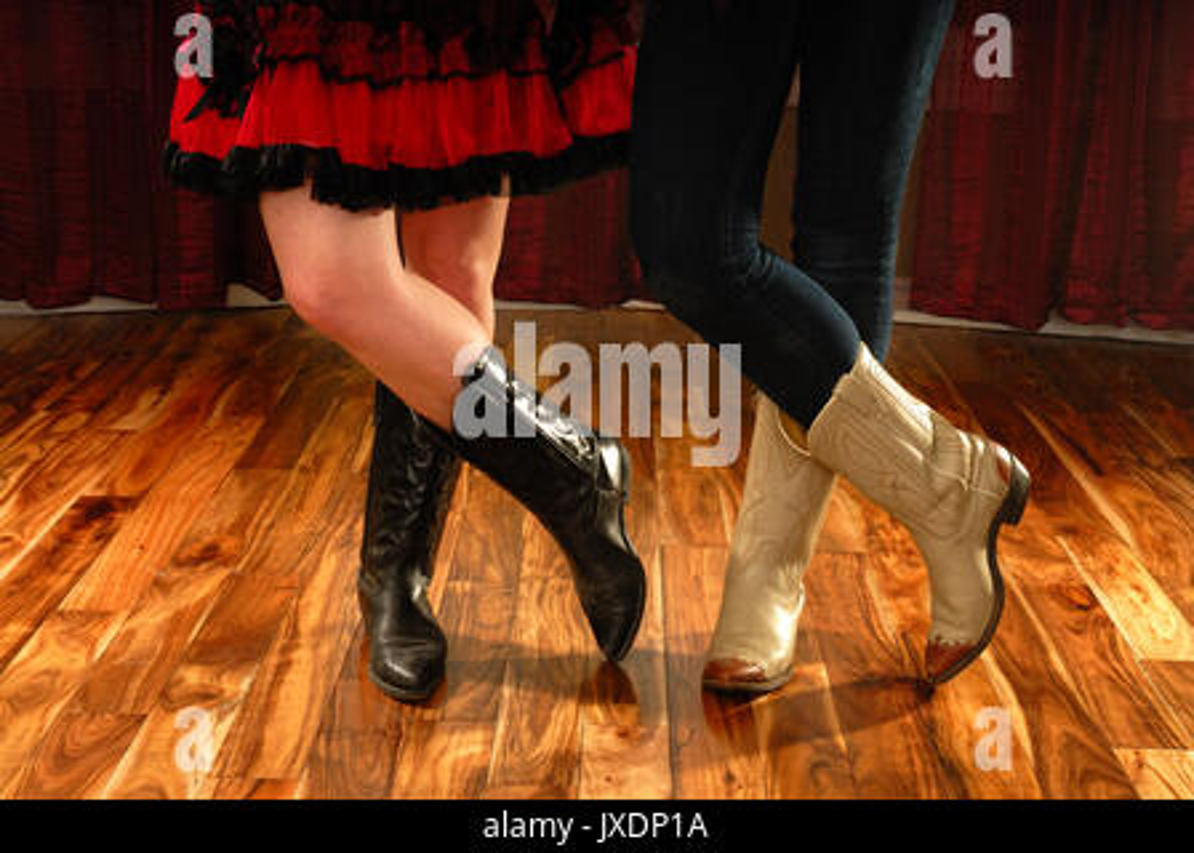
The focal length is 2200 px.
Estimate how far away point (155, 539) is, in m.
2.731
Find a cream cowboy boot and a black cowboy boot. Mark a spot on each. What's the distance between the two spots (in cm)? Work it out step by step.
Cream cowboy boot: at (928, 499), depth: about 225.8 cm
Black cowboy boot: at (403, 550), depth: about 241.1 cm
Gap in the image plane: about 55.4 cm
Depth gap = 241.1 - 225.8 = 15.3 cm
Total distance = sqrt(gap in the image plane^2 + depth gap^2) = sqrt(55.4^2 + 15.3^2) = 57.5 cm
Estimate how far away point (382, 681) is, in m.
2.328
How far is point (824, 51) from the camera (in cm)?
211.5
